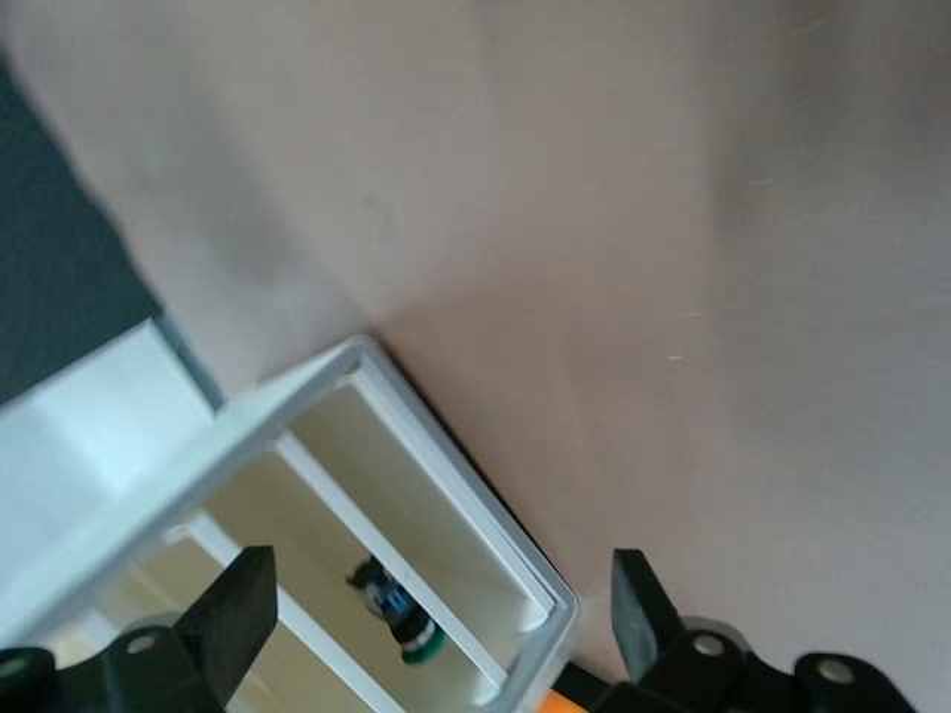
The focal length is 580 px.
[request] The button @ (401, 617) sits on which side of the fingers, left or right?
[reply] Left!
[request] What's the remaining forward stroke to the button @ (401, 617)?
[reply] Estimated 229 mm.
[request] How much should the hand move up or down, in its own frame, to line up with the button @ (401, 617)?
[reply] You'd move 138 mm down.
